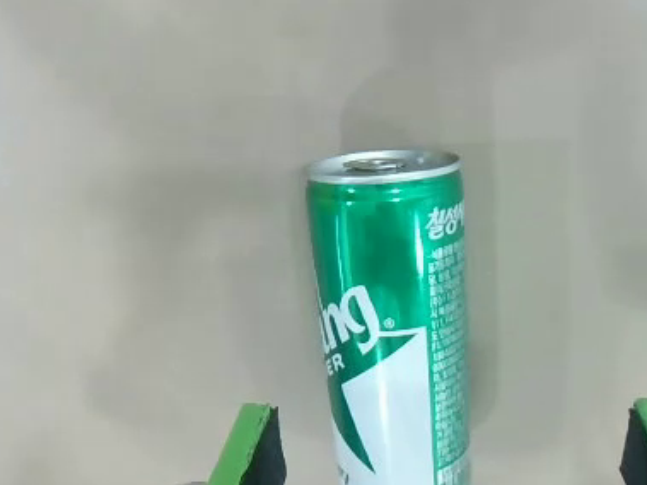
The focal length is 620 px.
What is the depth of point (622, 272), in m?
0.232
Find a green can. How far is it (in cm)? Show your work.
Location: (388, 342)
Edge pixels: (321, 338), (466, 333)
Size in the image = √((466 - 321)² + (338 - 333)²) = 145 px
Physical size ≈ 4.8 cm
Depth = focal length · physical size / size in the image = 620 · 4.8 / 145 = 20.5 cm
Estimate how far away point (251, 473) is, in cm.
11.4
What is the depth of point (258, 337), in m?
0.248
